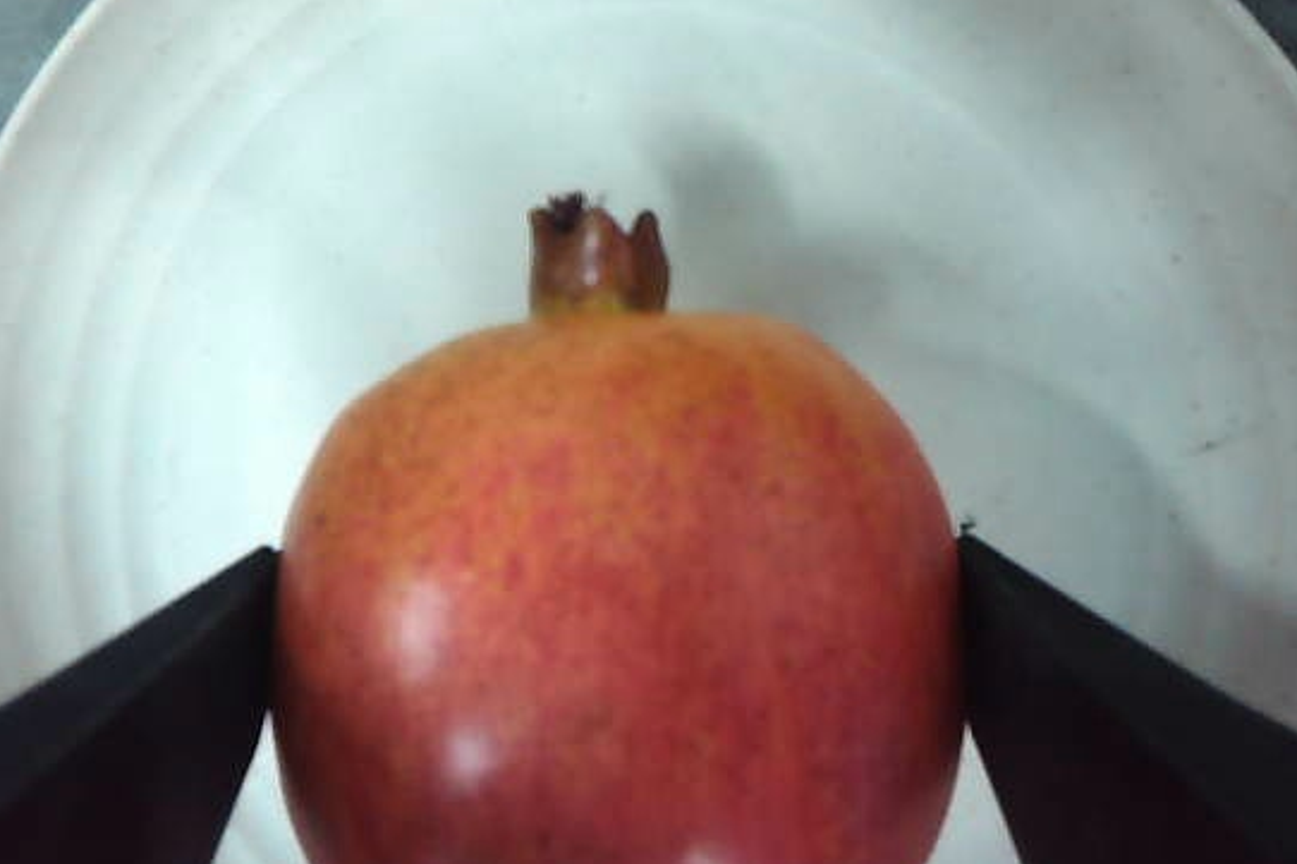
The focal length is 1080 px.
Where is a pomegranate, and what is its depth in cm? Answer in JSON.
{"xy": [618, 611], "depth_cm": 8.9}
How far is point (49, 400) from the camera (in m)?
0.170
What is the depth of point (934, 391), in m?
0.153
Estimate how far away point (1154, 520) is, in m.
0.149
